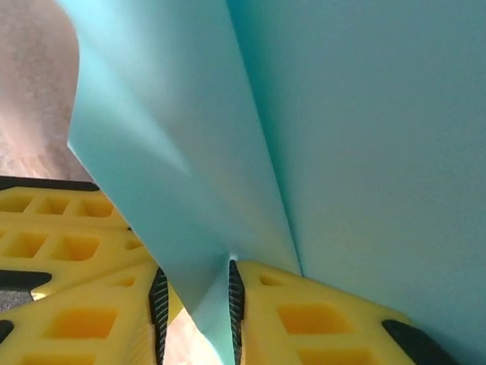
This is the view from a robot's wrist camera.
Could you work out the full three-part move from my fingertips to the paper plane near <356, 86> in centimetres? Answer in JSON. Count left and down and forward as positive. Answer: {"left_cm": -2.2, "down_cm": -5.4, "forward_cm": -1.5}
